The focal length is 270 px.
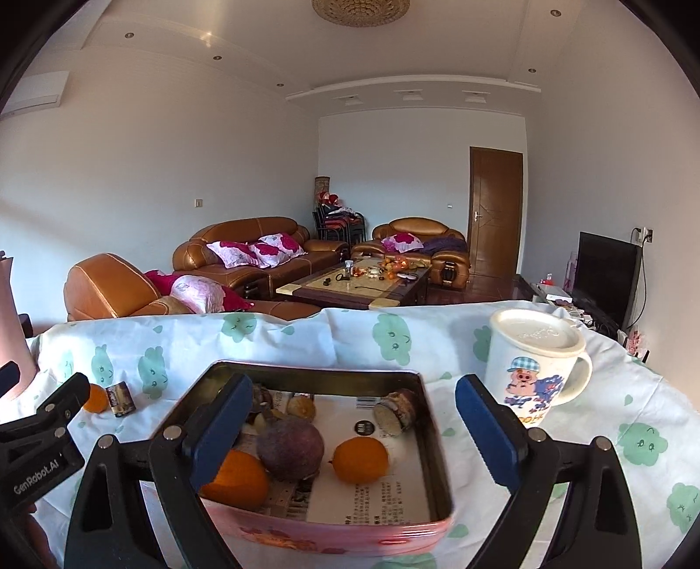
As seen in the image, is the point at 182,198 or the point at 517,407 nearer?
the point at 517,407

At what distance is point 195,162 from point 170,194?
47.1 centimetres

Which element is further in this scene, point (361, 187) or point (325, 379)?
point (361, 187)

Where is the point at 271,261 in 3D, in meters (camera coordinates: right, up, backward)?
(-0.792, 0.398, -2.539)

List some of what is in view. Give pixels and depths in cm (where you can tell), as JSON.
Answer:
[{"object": "loose orange", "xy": [97, 399]}, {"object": "purple fruit", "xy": [290, 447], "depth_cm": 15.1}, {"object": "tin", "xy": [333, 536]}]

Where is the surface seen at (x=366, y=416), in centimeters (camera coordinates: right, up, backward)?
(1.3, -10.7, -23.5)

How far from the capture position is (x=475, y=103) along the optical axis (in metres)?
2.984

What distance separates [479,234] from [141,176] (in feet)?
14.712

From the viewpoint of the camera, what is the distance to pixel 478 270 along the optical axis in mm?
4003

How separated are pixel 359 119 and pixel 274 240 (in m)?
2.835

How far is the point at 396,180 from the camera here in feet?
13.187

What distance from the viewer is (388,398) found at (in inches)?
8.38

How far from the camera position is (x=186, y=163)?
6.909ft

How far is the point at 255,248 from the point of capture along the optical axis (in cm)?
253.7

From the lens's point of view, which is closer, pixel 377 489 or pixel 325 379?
pixel 377 489

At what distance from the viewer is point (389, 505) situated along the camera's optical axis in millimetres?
144

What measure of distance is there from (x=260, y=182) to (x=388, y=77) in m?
2.296

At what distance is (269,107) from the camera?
2968mm
